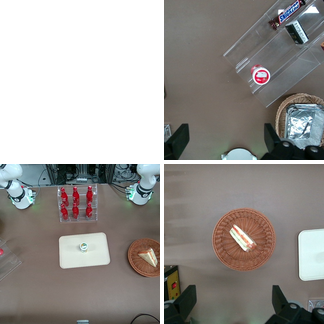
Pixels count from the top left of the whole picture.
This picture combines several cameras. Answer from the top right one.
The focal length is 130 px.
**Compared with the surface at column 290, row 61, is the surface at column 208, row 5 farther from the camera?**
yes

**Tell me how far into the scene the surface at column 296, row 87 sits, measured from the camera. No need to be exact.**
61 cm, roughly.

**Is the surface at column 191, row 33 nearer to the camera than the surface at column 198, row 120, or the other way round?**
The surface at column 191, row 33 sits closer.

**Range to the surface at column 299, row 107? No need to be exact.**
56 cm from the camera.

